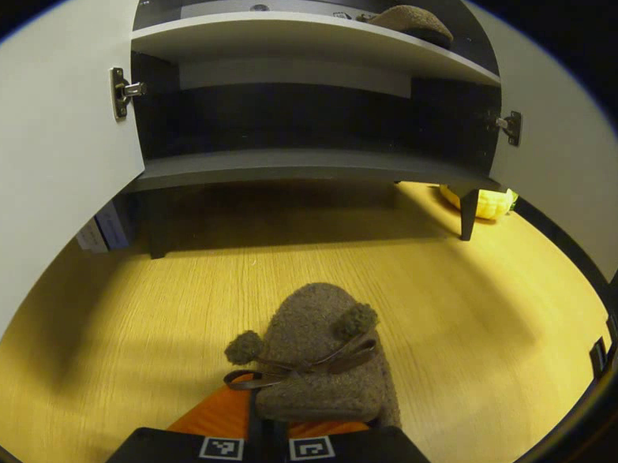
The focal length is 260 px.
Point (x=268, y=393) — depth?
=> 9.0 centimeters
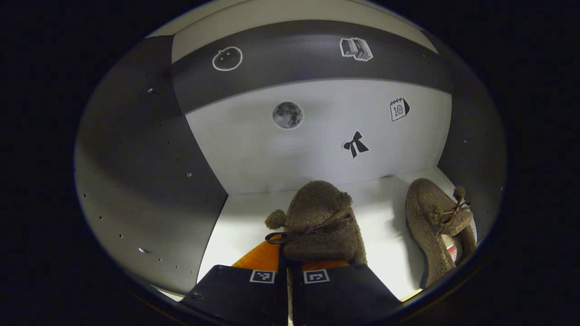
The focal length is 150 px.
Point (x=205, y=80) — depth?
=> 13.6 centimeters
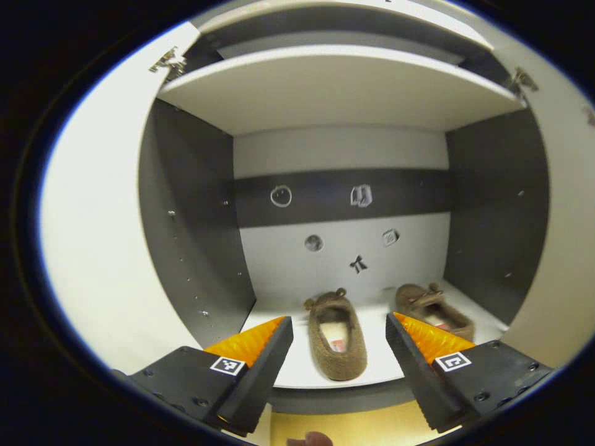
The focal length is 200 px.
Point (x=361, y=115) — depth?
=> 30.3 centimeters
